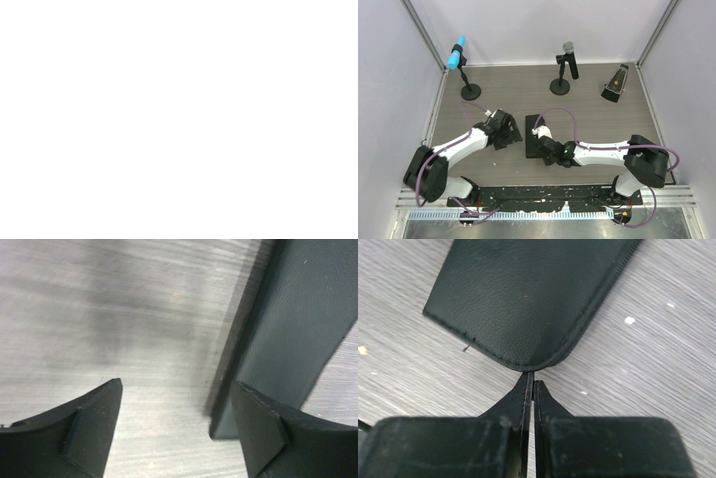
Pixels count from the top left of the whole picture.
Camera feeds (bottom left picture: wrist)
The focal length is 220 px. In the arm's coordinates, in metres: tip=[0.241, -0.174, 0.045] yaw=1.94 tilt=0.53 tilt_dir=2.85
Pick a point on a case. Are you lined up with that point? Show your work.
Case: pixel (308, 312)
Where the gripper would land: (161, 363)
Error right in the picture ~ 0.129 m
Error up in the picture ~ 0.035 m
Picture right, in the arm's axes = (cos(yaw), sin(yaw)) = (cos(1.94), sin(1.94)) = (-0.361, 0.933)
Picture up, in the arm's axes = (-sin(yaw), cos(yaw)) = (-0.933, -0.361)
Move = error right * picture right + error up * picture up = 0.129 * (-0.361, 0.933) + 0.035 * (-0.933, -0.361) = (-0.079, 0.108) m
New position = tip + move = (0.241, -0.174) + (-0.079, 0.108) = (0.162, -0.066) m
Length of the move = sqrt((-0.079)**2 + 0.108**2) = 0.134 m
Lined up (within 0.02 m)? 0.134 >= 0.02, so no
